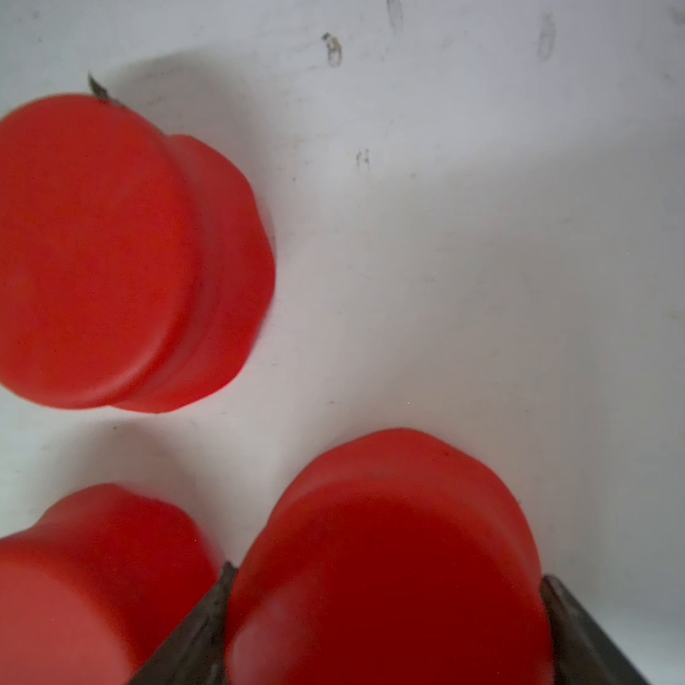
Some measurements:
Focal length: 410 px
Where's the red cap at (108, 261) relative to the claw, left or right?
left

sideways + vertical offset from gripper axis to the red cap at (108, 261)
left: 5.9 cm, up: 6.7 cm

